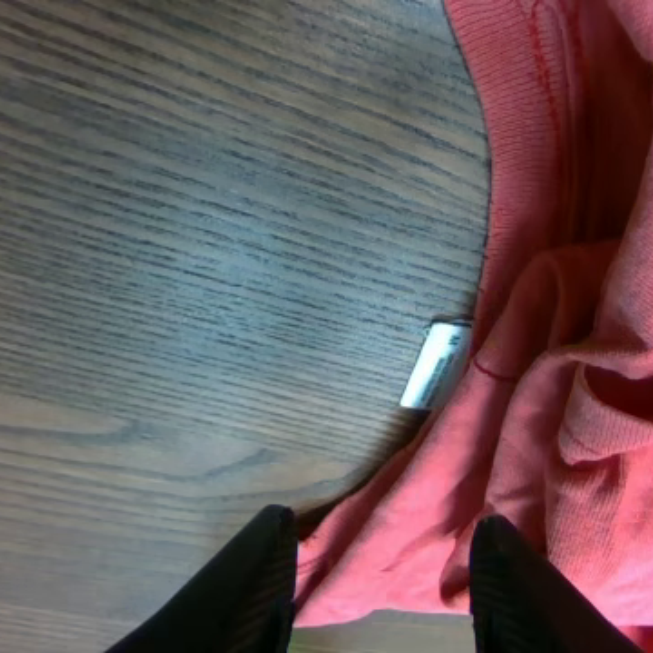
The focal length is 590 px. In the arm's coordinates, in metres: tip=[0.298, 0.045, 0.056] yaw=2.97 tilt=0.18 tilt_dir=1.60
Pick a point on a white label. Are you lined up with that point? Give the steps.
White label: at (441, 361)
Where the gripper would land: (376, 305)
Offset right in the image ≈ 0.018 m
Offset up in the image ≈ -0.019 m
Image right, in the arm's axes = (cos(yaw), sin(yaw)) = (cos(2.97), sin(2.97)) = (-0.985, 0.171)
Image up, in the arm's axes = (-sin(yaw), cos(yaw)) = (-0.171, -0.985)
Move = offset right · image right + offset up · image up = 0.018 · (-0.985, 0.171) + (-0.019) · (-0.171, -0.985) = (-0.014, 0.022) m
Goal = tip + move = (0.298, 0.045) + (-0.014, 0.022) = (0.284, 0.067) m
Distance to move = √((-0.014)² + 0.022²) = 0.026 m
Lined up (within 0.02 m)? 0.026 ≥ 0.02, so no
